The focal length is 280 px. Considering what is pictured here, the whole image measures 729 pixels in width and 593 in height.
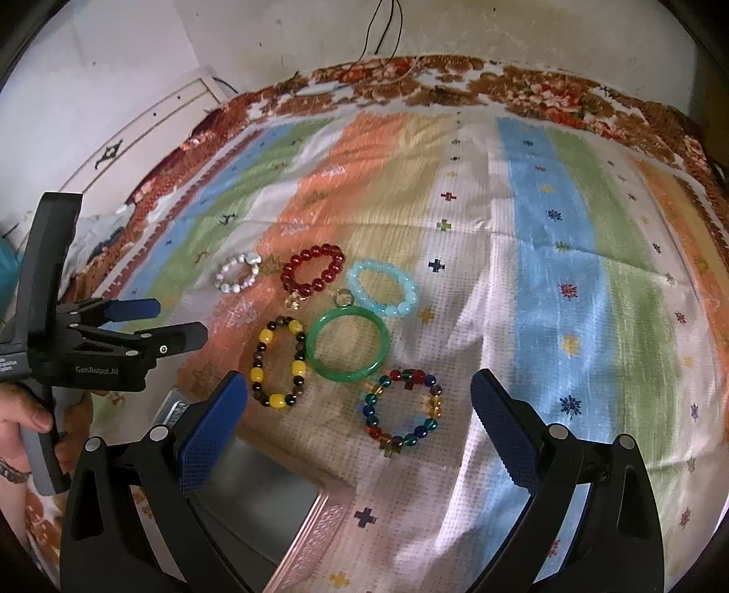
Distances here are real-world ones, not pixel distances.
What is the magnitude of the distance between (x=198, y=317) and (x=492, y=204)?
380mm

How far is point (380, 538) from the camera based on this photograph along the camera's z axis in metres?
0.14

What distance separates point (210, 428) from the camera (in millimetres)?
75

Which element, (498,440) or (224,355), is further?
(224,355)

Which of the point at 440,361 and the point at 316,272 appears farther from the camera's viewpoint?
the point at 316,272

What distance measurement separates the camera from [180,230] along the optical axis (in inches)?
17.14

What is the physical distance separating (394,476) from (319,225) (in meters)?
0.29

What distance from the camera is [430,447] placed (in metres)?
0.18

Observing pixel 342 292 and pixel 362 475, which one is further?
pixel 342 292

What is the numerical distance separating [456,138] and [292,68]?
863mm

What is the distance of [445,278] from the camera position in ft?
0.86

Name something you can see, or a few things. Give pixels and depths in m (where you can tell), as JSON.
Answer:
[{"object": "floral bedspread", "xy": [524, 87], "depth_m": 0.514}, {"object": "green bangle", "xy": [347, 343]}, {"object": "white cabinet", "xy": [151, 119]}, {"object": "metal box", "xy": [255, 502], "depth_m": 0.113}, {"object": "striped cloth", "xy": [570, 274], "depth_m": 0.233}]

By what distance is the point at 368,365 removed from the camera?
0.23 m

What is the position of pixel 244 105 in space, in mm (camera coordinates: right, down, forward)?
(-455, -741, 813)

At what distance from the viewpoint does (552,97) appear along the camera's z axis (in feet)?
1.57

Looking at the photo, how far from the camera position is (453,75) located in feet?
1.95

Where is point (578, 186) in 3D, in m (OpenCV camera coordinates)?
(0.325, -0.170, 0.306)

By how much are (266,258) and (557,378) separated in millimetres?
339
